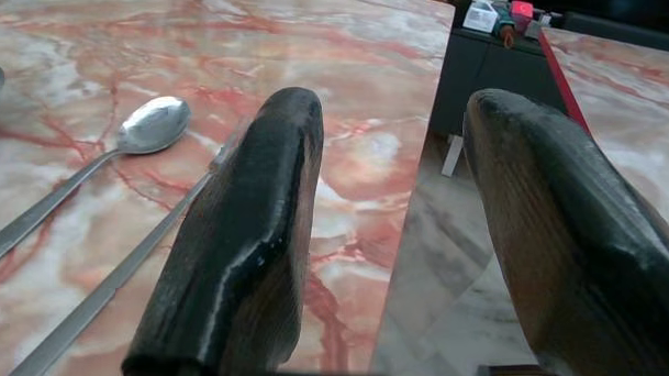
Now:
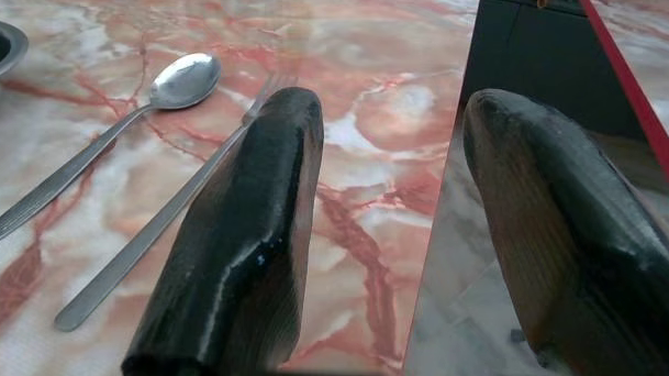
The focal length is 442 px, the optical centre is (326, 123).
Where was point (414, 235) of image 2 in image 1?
[372, 290]
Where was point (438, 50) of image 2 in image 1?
[406, 95]
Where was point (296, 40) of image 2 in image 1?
[267, 82]
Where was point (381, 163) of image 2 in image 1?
[344, 213]
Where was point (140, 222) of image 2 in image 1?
[100, 275]
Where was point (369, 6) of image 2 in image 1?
[341, 48]
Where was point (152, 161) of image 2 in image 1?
[116, 209]
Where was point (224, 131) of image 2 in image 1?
[191, 178]
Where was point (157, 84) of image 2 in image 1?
[126, 127]
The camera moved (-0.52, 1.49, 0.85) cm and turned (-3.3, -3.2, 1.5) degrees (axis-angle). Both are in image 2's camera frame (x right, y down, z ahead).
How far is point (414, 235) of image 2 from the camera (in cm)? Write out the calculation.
In image 1: (372, 290)
Lens distortion: small
Corrected for the turn = (372, 290) rotated by (3.3, 3.2, -1.5) degrees = (400, 261)
Disparity in y = 261 − 235 = 26 px
Pixels from centre = 261 − 123 = 138 px
Depth = (focal length × move down − pixels from centre × move ahead) ÷ disparity = (442 × 1.49 − 138 × 0.85) ÷ 26 = (658.58 − 117.3) ÷ 26 = 541.28 ÷ 26 = 20.8 cm
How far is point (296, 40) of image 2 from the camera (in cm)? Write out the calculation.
In image 1: (267, 82)
Lens distortion: small
Corrected for the turn = (267, 82) rotated by (3.3, 3.2, -1.5) degrees = (290, 58)
Disparity in y = 58 − 40 = 18 px
Pixels from centre = 58 − 123 = -65 px
Depth = (focal length × move down − pixels from centre × move ahead) ÷ disparity = (442 × 1.49 − (-65) × 0.85) ÷ 18 = (658.58 − (-55.25)) ÷ 18 = 713.83 ÷ 18 = 39.7 cm
